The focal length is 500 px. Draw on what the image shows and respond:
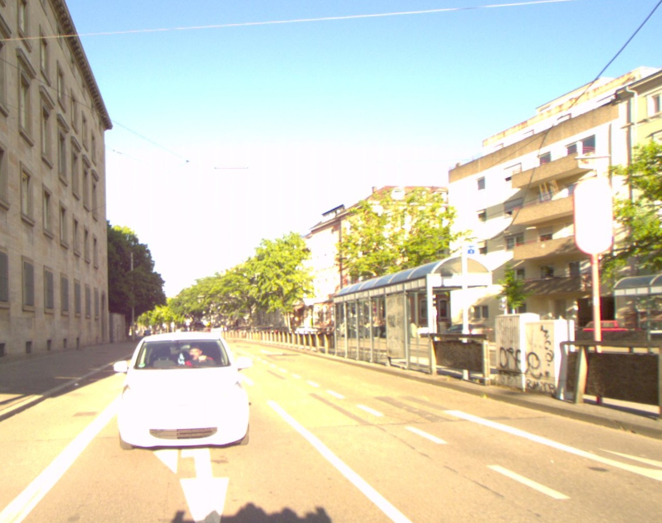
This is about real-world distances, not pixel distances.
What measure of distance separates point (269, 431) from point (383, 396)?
4.26m

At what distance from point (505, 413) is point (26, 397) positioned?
32.5 feet

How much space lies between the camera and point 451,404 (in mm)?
10450

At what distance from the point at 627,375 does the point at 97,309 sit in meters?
34.6

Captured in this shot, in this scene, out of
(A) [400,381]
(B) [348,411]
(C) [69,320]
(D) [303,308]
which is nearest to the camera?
(B) [348,411]

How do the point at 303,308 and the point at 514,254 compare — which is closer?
the point at 514,254

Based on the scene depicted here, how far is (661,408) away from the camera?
769 centimetres

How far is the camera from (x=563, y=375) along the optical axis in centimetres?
958

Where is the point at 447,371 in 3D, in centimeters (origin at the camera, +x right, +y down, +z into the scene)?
(263, 269, 1285)

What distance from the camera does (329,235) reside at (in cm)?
7234

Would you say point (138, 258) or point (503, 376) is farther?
point (138, 258)

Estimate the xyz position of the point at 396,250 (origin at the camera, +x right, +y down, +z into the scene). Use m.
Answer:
(5.00, -0.78, 46.16)

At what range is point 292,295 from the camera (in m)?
71.0

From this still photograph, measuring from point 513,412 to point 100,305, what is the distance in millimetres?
34035

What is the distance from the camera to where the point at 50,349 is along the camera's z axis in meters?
22.7

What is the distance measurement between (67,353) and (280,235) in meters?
50.5

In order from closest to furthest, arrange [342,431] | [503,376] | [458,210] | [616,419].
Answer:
[342,431], [616,419], [503,376], [458,210]

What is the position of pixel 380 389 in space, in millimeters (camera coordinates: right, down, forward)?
(1103, 3097, 12416)

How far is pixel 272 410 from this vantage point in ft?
30.7

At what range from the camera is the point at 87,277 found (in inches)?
1262

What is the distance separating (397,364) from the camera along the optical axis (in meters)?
18.2

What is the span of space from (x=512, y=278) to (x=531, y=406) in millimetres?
32322

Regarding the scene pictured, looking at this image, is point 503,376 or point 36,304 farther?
point 36,304
